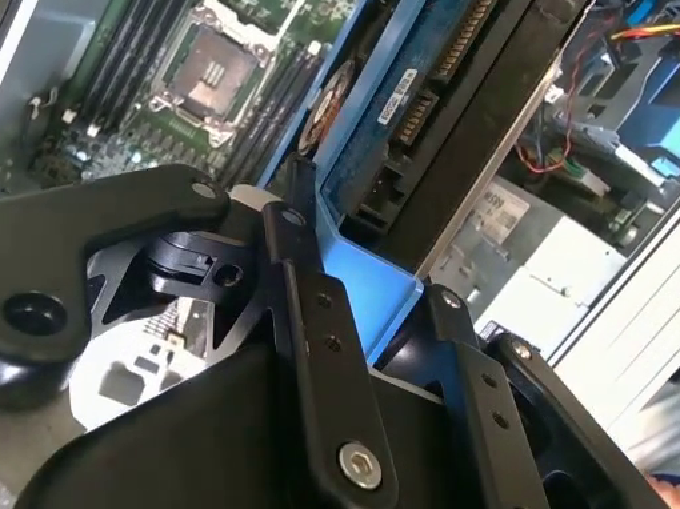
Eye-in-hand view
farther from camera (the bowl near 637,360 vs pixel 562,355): Not visible
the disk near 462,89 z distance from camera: 5.0 inches
